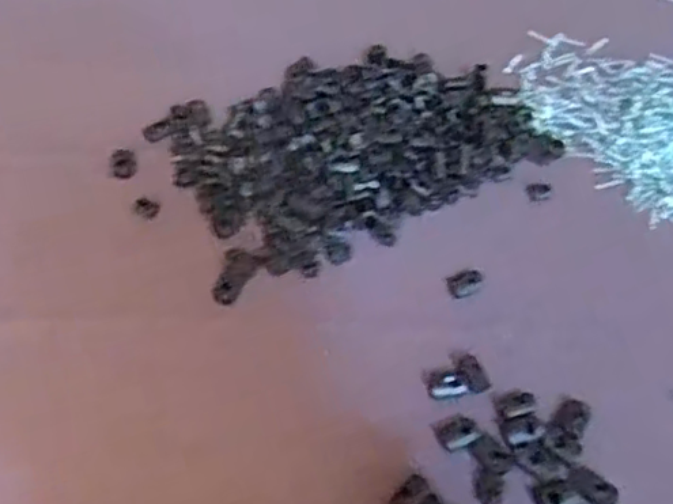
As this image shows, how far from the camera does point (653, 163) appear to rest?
559 millimetres

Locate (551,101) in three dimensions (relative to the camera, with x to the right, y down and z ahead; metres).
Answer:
(0.161, -0.113, 0.620)

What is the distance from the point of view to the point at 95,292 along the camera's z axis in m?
0.500

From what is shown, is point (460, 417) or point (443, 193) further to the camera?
point (443, 193)

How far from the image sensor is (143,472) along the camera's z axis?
41.8 cm

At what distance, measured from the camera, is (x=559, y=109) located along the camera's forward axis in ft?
2.012

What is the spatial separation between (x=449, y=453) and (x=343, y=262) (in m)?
0.140

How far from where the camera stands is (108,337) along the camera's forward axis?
0.475 metres

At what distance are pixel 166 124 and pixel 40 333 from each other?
0.184 meters

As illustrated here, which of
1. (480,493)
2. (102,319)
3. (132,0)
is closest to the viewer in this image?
(480,493)

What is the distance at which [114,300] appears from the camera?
0.493 meters

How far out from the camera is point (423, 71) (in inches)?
24.52

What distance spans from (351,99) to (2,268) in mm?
252

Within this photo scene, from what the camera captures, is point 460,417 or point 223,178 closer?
point 460,417

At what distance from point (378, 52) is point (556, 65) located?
0.142 m

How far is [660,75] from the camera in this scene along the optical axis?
63.2 centimetres

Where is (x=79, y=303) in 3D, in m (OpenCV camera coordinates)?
(-0.147, 0.029, 0.493)

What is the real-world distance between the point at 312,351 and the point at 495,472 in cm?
11.9

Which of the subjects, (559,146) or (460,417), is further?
(559,146)

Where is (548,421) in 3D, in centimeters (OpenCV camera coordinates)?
(11.3, 9.1, 44.7)

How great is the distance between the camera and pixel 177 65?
2.185 ft

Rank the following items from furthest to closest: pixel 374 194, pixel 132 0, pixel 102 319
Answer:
pixel 132 0 → pixel 374 194 → pixel 102 319

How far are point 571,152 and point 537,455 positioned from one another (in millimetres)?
243
